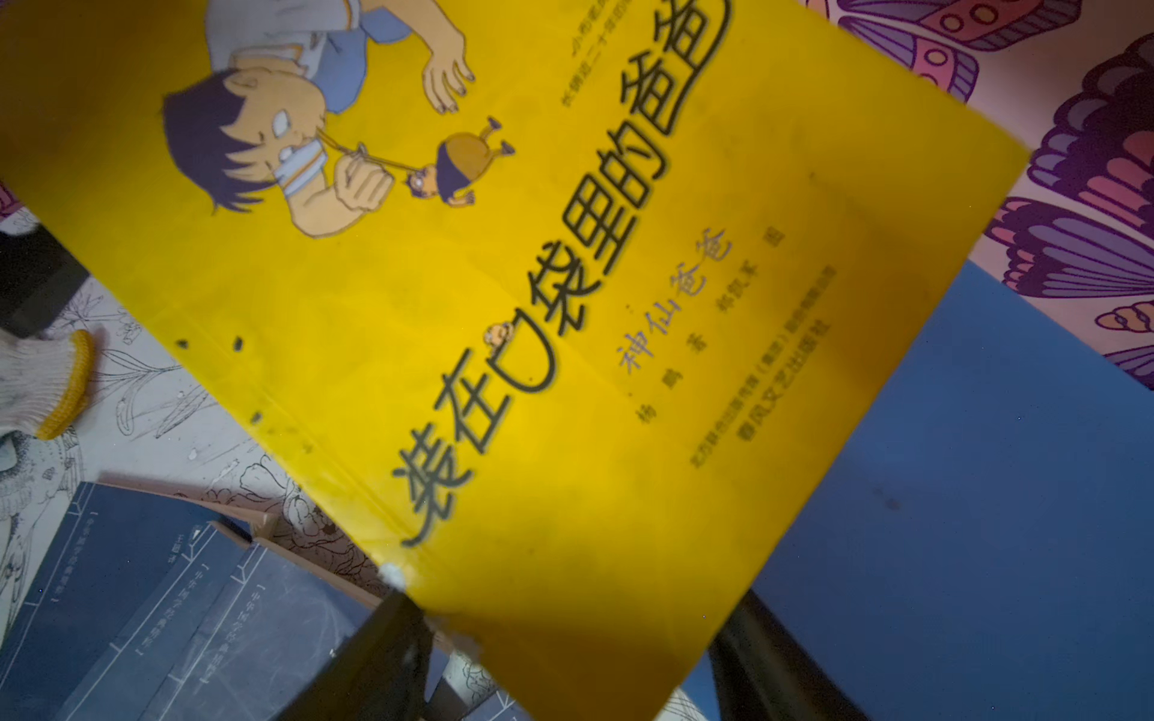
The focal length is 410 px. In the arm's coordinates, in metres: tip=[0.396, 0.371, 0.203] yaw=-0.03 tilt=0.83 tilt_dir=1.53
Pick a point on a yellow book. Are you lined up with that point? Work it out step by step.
Yellow book: at (562, 313)
Where the gripper would land if it went straight down: (561, 583)
Error right in the picture ≈ 0.001 m
Error up in the picture ≈ 0.049 m
Picture right, in the arm's axes = (cos(yaw), sin(yaw)) = (cos(-0.03), sin(-0.03)) = (1.000, -0.030)
Picture up, in the arm's axes = (-sin(yaw), cos(yaw)) = (0.030, 1.000)
Move = error right × picture right + error up × picture up = 0.001 × (1.000, -0.030) + 0.049 × (0.030, 1.000) = (0.002, 0.049) m
Goal = tip + move = (0.396, 0.371) + (0.002, 0.049) = (0.398, 0.420) m
Distance to move = √(0.002² + 0.049²) = 0.049 m
Lined up (within 0.02 m)? 0.049 ≥ 0.02, so no
